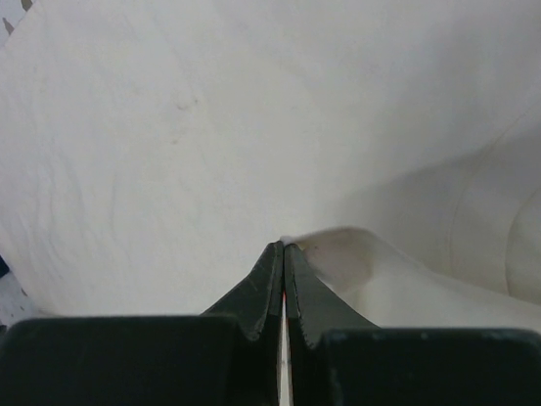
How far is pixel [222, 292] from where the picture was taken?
0.276 m
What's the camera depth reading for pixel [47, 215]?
0.404 m
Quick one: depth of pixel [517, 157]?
0.139 m
